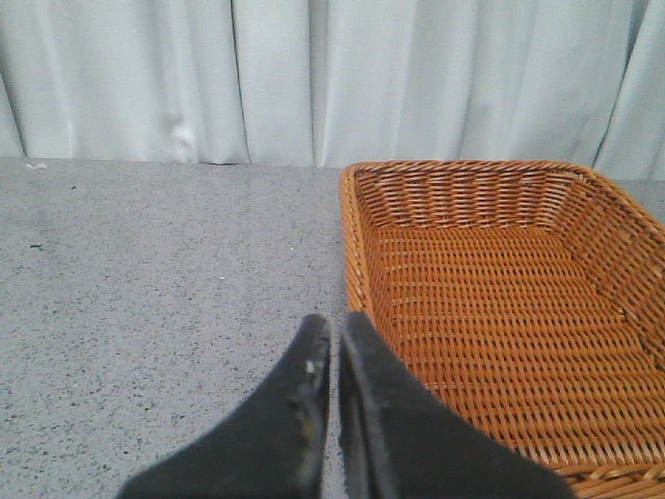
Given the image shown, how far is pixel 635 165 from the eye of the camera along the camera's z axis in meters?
0.634

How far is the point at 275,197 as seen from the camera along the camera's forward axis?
1.856 ft

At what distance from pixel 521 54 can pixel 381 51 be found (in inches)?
6.16

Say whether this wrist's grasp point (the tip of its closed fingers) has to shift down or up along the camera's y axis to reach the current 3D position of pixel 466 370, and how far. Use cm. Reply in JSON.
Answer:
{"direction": "down", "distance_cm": 5.7}

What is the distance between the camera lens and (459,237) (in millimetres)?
473

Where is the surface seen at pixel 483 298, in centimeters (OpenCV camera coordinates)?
(11.6, 5.4, 39.7)

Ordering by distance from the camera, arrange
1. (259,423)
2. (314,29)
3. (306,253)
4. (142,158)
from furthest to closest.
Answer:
(142,158), (314,29), (306,253), (259,423)

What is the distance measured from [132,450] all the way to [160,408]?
0.030m

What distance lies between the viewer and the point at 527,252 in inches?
17.77

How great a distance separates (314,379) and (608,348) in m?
0.332

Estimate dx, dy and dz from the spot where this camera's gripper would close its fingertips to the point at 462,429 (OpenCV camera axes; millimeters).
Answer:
(17, -7, -49)

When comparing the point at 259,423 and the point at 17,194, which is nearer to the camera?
the point at 259,423

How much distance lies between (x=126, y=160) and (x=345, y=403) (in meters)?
0.615

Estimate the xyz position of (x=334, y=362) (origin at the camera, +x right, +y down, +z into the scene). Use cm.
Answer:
(0.0, 2.7, 10.3)

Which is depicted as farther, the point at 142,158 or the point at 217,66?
the point at 142,158

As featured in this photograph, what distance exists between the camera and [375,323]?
1.014ft

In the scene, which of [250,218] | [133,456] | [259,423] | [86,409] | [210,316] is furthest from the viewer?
[250,218]

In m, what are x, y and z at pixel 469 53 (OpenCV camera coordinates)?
(0.152, -0.195, 0.575)

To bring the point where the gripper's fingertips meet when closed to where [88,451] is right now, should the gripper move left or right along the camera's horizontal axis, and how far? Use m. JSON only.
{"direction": "left", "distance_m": 0.133}

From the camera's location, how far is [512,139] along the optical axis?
0.611 metres

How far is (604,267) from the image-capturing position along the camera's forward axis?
0.413 m

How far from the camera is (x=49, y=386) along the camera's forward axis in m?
0.322

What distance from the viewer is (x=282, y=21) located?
54.3 centimetres

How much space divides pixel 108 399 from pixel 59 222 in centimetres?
25.2

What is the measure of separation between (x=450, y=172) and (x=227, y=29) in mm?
284

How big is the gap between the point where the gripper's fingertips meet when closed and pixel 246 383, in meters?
0.229

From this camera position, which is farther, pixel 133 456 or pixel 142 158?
pixel 142 158
